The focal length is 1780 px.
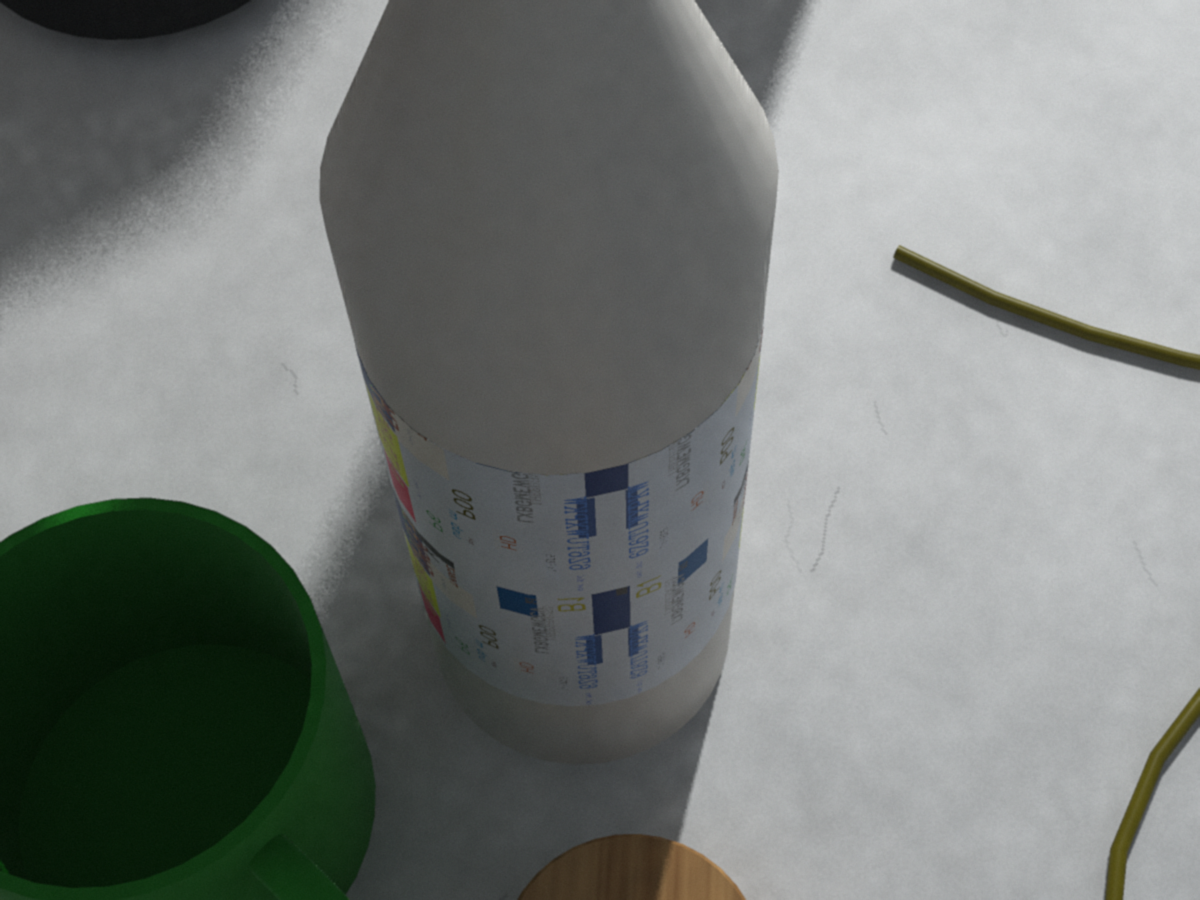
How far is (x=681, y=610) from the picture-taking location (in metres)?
0.377

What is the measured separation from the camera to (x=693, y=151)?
0.874 feet

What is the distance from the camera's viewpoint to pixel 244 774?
1.428 feet

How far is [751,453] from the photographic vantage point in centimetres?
48.1

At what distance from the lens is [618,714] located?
0.412 m

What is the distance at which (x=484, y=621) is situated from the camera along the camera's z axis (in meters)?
0.374

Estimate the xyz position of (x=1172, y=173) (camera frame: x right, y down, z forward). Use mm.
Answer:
(168, -81, 523)

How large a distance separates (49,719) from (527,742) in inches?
4.65

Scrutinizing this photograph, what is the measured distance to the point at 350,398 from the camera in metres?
0.492

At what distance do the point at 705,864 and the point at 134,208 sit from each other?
10.28 inches

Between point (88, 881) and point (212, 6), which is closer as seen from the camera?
point (88, 881)

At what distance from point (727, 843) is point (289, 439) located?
161 millimetres

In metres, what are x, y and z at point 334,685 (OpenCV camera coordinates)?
(-0.056, 0.050, 0.378)

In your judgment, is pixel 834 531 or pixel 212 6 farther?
pixel 212 6

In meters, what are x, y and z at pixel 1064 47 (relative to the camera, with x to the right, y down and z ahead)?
(0.143, -0.124, 0.548)

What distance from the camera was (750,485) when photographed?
0.476m

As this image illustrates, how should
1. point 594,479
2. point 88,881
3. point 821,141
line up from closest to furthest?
point 594,479, point 88,881, point 821,141

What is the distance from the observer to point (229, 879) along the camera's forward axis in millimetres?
360

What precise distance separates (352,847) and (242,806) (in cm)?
3.4

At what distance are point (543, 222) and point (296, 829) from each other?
0.166m

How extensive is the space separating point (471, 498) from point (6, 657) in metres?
0.145

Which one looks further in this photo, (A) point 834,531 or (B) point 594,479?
(A) point 834,531

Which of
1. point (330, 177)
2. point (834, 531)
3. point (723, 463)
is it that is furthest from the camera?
point (834, 531)
